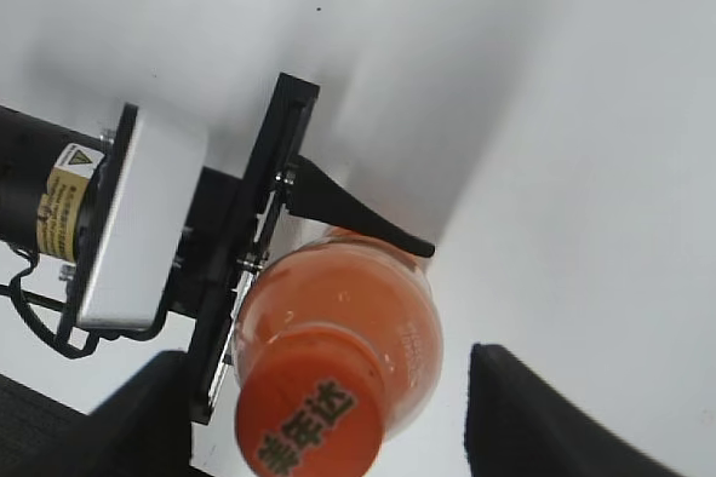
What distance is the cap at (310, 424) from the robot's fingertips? approximately 10 millimeters
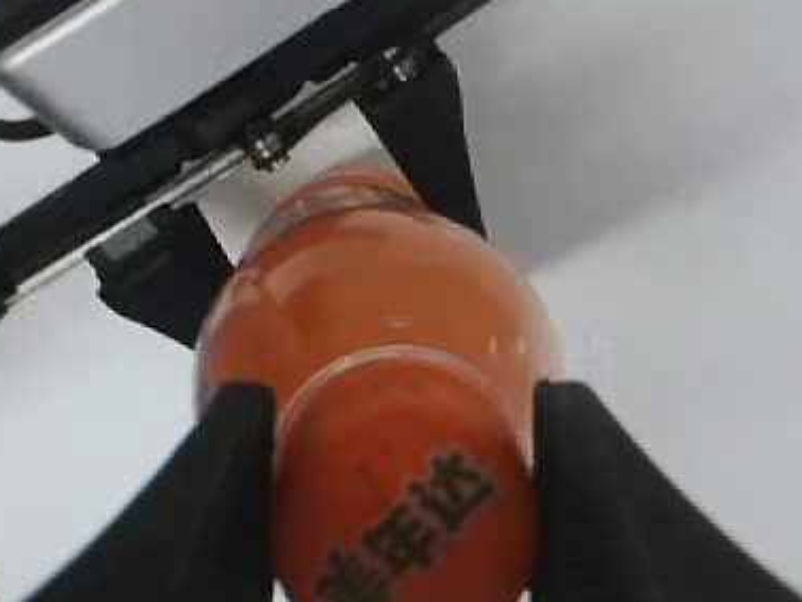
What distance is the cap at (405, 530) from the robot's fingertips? approximately 14 millimeters
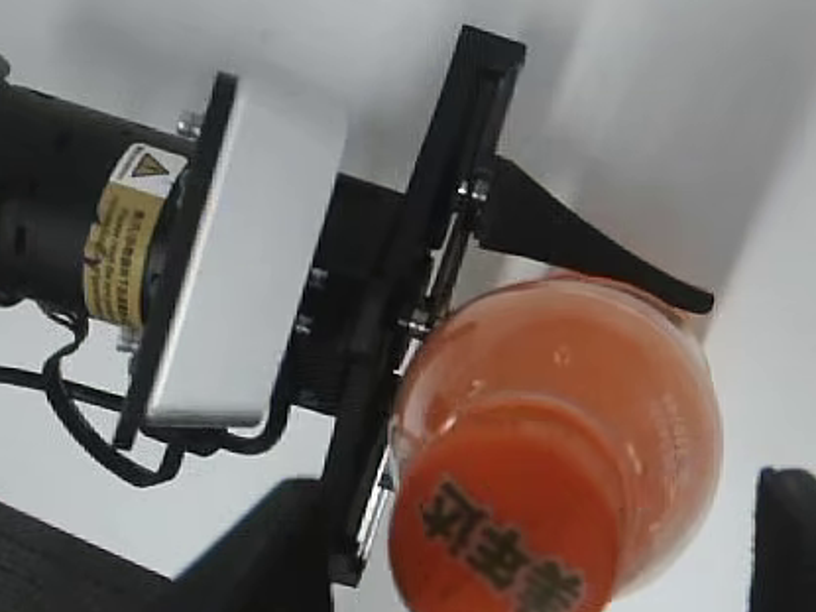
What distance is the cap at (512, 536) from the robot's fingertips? approximately 6 millimeters
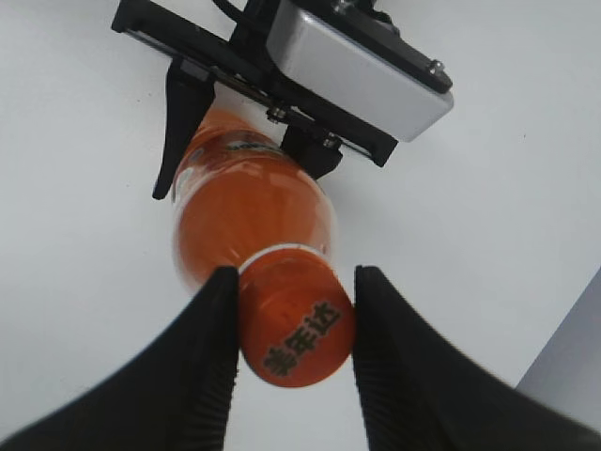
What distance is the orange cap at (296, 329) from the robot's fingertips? approximately 12 millimeters
